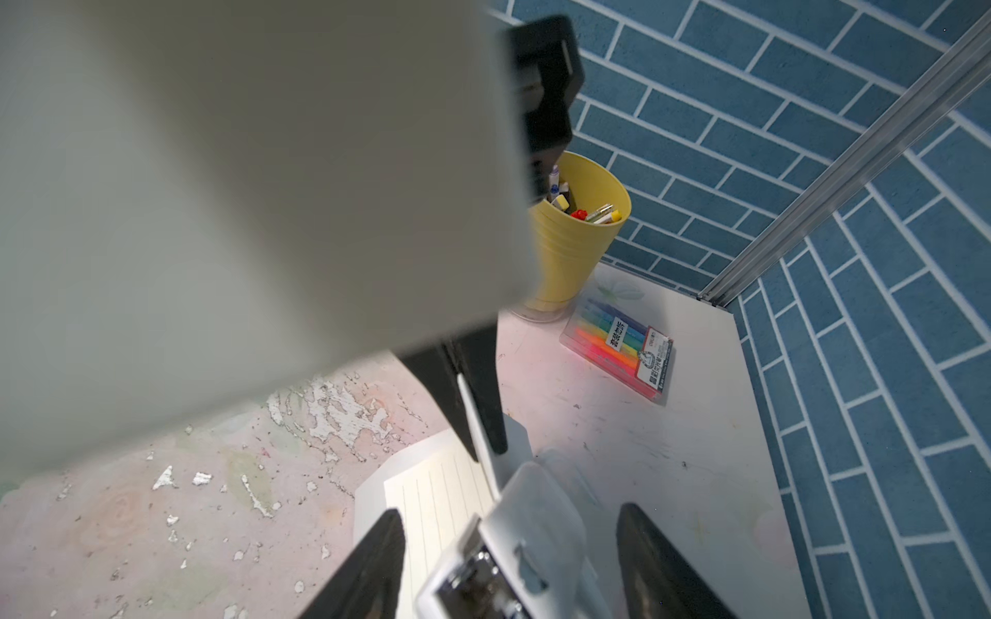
How much does the wrist need to advance for the fingertips to be even with the yellow pen cup at (574, 251), in m? Tell me briefly.
Answer:
Roughly 0.278 m ahead of the tips.
If you want to line up with the yellow pen cup at (574, 251), is it a left or a right move? Tell me briefly.
Answer:
Right, judging by the image.
